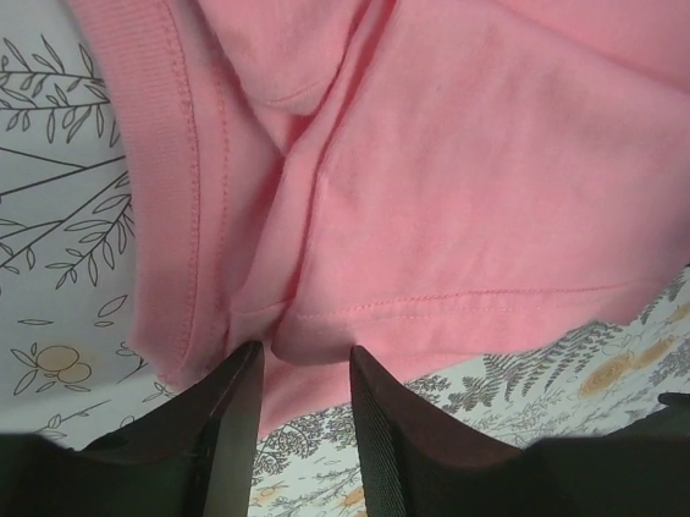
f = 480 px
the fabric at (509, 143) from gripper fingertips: 8.4 cm
